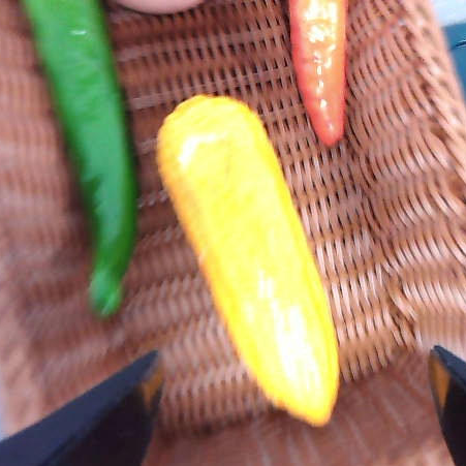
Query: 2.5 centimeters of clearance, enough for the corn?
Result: No
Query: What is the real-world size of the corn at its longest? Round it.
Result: 15 centimeters
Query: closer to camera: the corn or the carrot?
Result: The corn
